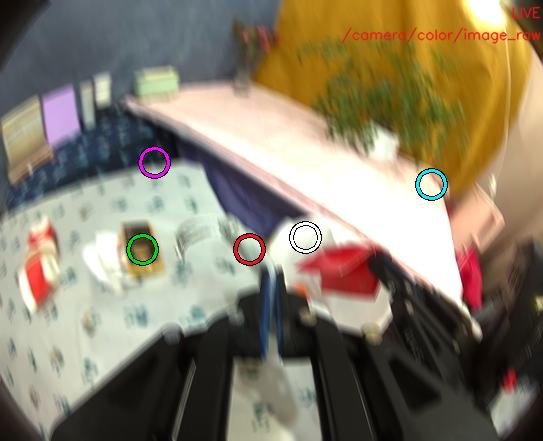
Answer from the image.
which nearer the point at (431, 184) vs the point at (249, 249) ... The point at (249, 249).
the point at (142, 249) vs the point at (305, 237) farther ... The point at (305, 237).
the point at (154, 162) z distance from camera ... 70.7cm.
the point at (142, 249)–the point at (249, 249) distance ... 22.4cm.
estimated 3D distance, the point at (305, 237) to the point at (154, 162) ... 65.6cm.
